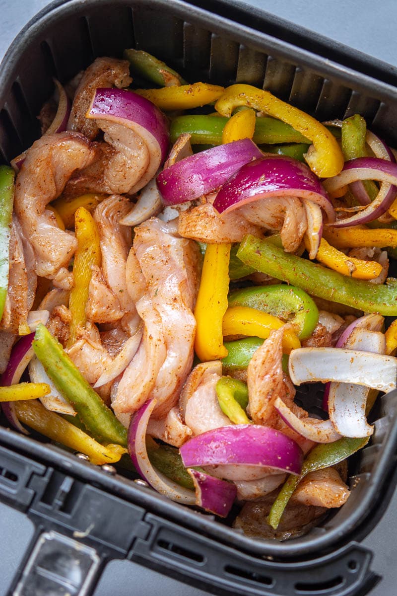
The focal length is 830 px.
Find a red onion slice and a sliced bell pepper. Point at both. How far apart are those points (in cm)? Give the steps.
Red onion slice: at (242, 448), depth ≈ 40.5 cm
Sliced bell pepper: at (217, 125), depth ≈ 46.0 cm
Offset in the image plane ≈ 16.9 cm
Depth offset = 46.0 − 40.5 = 5.5 cm
Straight-line distance = √(offset in the image plane² + depth offset²) = √(16.9² + 5.5²) = 17.8 cm
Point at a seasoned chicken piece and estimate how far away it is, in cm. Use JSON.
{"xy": [161, 318], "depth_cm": 43.8}
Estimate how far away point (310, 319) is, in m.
0.439
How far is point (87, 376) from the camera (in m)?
0.438
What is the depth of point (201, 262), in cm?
46.2
